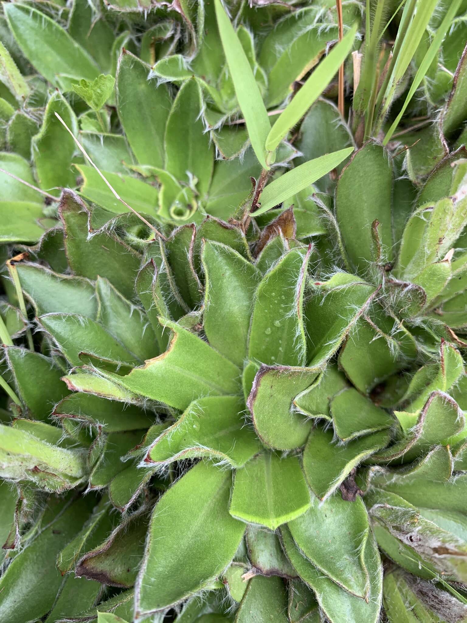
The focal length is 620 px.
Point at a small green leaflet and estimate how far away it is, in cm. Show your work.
Position in the image: (299, 179)
Edges: (251, 214), (352, 147)
Span in the image = √((352 − 251)² + (214 − 147)²) = 121 px
Actual span ≈ 4.0 cm
Distance from the camera = focal length × actual span ÷ span in the image = 620 × 4.0 ÷ 121 = 20.5 cm
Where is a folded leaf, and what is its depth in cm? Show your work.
Position in the image: (187, 539)
Edges: (147, 614), (221, 470)
Span in the image = √((221 − 147)² + (614 − 470)²) = 162 px
Actual span ≈ 5.2 cm
Distance from the camera = focal length × actual span ÷ span in the image = 620 × 5.2 ÷ 162 = 19.9 cm
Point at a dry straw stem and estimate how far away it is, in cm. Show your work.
Position in the image: (107, 182)
Edges: (55, 114), (162, 238)
Span in the image = √((162 − 55)² + (238 − 114)²) = 164 px
Actual span ≈ 5.7 cm
Distance from the camera = focal length × actual span ÷ span in the image = 620 × 5.7 ÷ 164 = 21.5 cm
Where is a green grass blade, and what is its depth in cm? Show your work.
Position in the image: (310, 90)
Edges: (266, 147), (355, 24)
Span in the image = √((355 − 266)² + (147 − 24)²) = 152 px
Actual span ≈ 4.6 cm
Distance from the camera = focal length × actual span ÷ span in the image = 620 × 4.6 ÷ 152 = 18.8 cm
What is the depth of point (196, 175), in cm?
26.8
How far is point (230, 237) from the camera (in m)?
0.222
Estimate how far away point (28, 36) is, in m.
0.276
